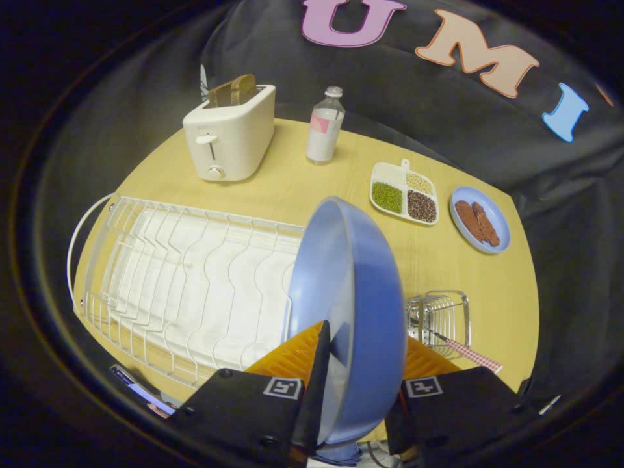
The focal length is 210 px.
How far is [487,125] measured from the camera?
414 millimetres

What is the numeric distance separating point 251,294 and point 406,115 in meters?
0.71

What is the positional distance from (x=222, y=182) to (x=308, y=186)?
17.5 centimetres

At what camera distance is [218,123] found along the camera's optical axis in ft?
0.86

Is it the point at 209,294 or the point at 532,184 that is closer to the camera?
the point at 209,294

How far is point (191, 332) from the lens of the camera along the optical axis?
235mm

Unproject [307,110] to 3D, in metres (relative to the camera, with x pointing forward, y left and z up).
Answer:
(0.655, 0.046, 0.515)

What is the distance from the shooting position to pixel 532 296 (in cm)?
30.9

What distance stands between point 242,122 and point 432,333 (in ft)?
1.50

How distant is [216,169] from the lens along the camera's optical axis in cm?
34.5

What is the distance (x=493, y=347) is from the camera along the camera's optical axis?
245mm

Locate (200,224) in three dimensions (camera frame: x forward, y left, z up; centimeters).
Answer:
(32.7, 19.2, 2.0)

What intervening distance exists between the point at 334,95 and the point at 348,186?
213mm

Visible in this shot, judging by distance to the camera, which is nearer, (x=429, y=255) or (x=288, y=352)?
(x=288, y=352)

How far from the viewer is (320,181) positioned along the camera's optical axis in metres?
0.42

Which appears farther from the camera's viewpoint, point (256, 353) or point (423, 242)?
point (423, 242)

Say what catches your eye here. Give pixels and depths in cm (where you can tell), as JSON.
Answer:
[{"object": "wire basket", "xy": [445, 318]}, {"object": "blue plate", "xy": [357, 312], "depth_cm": 7.0}, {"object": "white dish rack", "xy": [188, 286], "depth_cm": 27.1}, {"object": "spoon", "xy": [455, 346], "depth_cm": 16.8}]

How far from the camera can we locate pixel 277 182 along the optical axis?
402 mm
